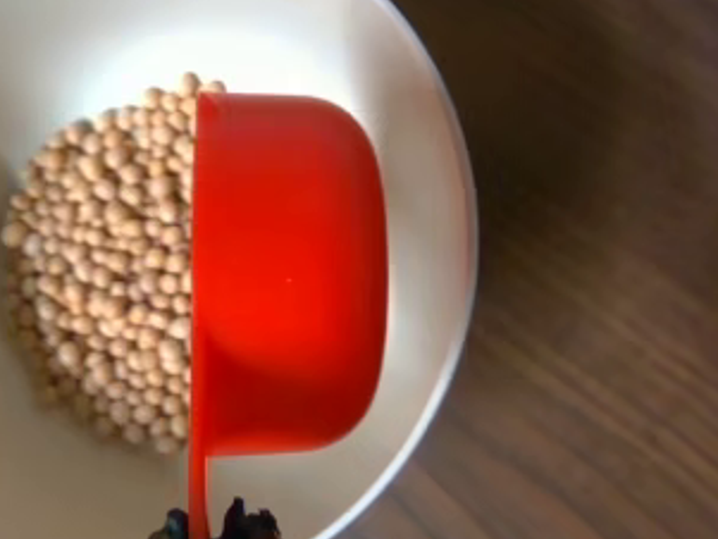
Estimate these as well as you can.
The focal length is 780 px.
Could you tell me how far apart the spot at 223,339 and the spot at 645,366 really are? Use cm. Return JSON. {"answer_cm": 20.3}
Which is closer to where the photo was taken from, the spot at 645,366 or the spot at 223,339? Return JSON. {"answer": "spot at 223,339"}
Of the two, the spot at 564,354 and the spot at 82,184, which is closest to the camera? Return JSON. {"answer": "spot at 82,184"}
From where this photo was taken, how far away is the spot at 564,456? Use cm. Return JSON. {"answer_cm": 26.4}
Compare the spot at 256,399 with the spot at 690,5: which one is closer to the camera? Return JSON. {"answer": "spot at 256,399"}
What is the distance between the spot at 564,354 and the spot at 256,399, measured point to point? Use cm. Return JSON. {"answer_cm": 18.9}
